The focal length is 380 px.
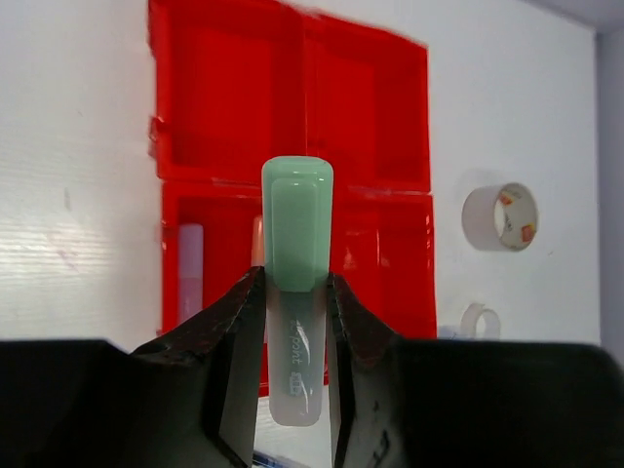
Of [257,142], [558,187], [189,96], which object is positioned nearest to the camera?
[189,96]

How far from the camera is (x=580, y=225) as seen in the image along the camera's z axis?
0.593m

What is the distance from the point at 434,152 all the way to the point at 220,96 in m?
0.260

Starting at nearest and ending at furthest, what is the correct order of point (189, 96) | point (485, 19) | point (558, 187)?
point (189, 96), point (485, 19), point (558, 187)

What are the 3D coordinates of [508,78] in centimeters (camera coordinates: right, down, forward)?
(27.3, -22.1, 52.8)

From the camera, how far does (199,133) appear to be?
34.3cm

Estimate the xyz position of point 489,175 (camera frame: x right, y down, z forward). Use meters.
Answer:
(0.236, -0.083, 0.506)

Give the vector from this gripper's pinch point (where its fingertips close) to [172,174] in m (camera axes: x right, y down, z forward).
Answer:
(-0.089, -0.060, 0.111)

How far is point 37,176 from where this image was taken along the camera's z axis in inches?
11.45

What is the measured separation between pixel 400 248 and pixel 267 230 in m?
0.279

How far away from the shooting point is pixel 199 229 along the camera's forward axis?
1.064 ft

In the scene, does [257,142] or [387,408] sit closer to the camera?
[387,408]

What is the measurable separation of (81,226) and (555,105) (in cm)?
64.2

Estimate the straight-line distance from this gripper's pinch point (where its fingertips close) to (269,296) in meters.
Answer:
0.013

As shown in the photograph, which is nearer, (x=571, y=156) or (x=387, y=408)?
(x=387, y=408)

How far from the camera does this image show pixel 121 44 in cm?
31.8

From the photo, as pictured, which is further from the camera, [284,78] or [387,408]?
[284,78]

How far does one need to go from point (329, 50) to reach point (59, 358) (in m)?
0.410

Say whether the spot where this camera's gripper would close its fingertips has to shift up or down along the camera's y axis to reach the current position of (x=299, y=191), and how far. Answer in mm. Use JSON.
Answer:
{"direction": "up", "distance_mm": 32}

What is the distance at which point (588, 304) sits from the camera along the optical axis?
0.596 m

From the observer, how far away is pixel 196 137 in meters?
0.342

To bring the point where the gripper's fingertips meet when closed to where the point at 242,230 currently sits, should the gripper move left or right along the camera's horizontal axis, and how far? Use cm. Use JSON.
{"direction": "left", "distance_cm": 5.8}

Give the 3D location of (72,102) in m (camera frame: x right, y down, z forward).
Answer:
(-0.191, -0.107, 0.302)

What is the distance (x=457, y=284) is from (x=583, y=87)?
41.2 centimetres

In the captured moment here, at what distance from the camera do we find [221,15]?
1.081ft

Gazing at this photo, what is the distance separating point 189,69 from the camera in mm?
339

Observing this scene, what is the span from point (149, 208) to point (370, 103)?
0.831 ft
